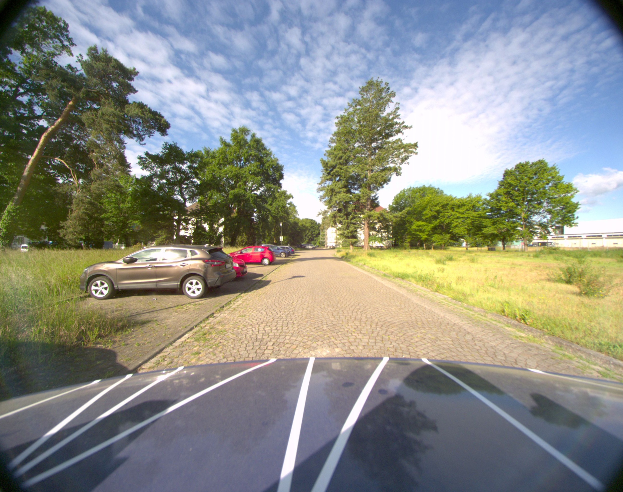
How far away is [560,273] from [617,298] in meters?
1.66

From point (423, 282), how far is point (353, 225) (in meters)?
30.7

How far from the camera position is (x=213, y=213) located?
127 ft

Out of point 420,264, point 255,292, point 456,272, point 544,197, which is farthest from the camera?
point 544,197

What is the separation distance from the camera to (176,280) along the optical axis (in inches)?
247

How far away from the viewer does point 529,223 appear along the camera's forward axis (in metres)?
28.4

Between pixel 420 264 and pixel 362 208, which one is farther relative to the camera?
pixel 362 208

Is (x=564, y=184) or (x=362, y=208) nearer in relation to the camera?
(x=564, y=184)

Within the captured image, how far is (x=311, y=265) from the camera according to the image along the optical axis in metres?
16.9

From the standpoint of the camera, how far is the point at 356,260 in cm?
1967

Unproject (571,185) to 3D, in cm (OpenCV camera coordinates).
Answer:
(2938, -715, 2486)

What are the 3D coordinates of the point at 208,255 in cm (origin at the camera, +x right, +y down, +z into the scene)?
(-318, 23, 669)

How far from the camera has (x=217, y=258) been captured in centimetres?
716

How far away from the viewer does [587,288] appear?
5985 millimetres

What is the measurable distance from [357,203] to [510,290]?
35523 millimetres

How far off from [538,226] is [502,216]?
3657 mm

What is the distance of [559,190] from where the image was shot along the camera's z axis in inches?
947

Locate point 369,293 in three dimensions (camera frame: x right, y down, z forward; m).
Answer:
(1.89, 1.50, 7.34)

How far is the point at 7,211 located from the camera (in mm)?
18380

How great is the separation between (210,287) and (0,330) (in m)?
3.58

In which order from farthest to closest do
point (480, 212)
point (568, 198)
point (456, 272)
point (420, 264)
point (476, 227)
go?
point (476, 227) → point (480, 212) → point (568, 198) → point (420, 264) → point (456, 272)

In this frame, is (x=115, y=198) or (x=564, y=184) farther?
(x=115, y=198)

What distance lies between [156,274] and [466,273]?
43.3ft
